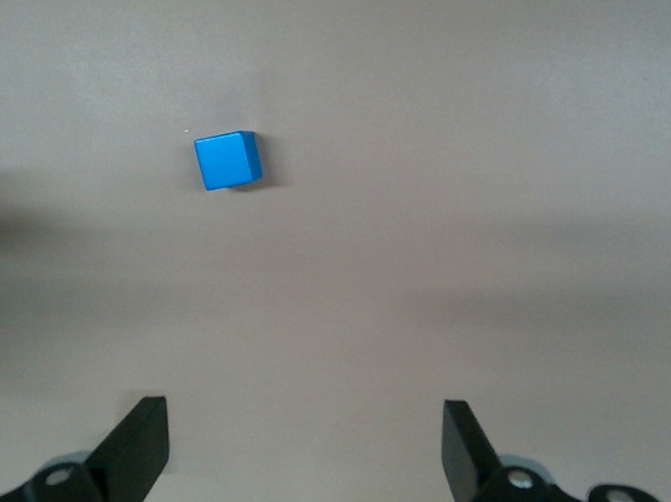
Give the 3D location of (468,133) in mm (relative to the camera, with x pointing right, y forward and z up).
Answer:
(136, 476, 120)

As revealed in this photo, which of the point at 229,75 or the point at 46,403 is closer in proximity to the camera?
the point at 229,75

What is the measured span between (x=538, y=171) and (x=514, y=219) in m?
0.06

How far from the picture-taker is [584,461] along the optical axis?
0.56 meters

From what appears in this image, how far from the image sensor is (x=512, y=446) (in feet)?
1.84

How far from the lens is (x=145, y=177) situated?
50.6 centimetres

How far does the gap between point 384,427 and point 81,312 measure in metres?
0.38

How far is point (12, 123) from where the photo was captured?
500 mm

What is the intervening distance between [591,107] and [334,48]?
0.26 m

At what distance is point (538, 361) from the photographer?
0.53 metres

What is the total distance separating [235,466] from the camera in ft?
1.94

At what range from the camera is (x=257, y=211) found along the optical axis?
0.51 meters

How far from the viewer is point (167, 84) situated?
481mm

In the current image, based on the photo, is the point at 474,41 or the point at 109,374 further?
the point at 109,374

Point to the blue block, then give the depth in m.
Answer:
(228, 161), 0.447 m

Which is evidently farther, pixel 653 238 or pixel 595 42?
pixel 653 238

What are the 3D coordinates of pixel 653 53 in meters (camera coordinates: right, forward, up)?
(0.311, 0.447, 0.193)

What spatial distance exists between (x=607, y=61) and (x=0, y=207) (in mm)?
662
